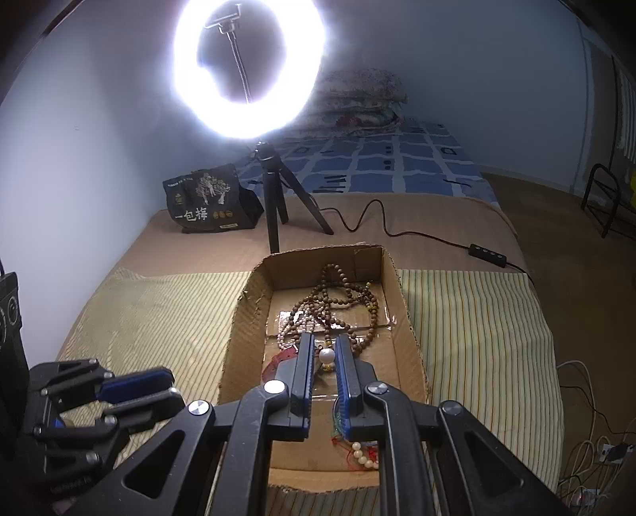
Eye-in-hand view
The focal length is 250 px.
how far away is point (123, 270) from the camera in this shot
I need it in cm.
49.8 cm
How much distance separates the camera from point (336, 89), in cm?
80.5 cm
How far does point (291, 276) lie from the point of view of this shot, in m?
0.338 m
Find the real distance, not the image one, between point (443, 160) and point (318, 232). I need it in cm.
56.5 cm
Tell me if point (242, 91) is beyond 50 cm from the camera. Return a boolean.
False
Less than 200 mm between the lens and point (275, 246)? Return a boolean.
False
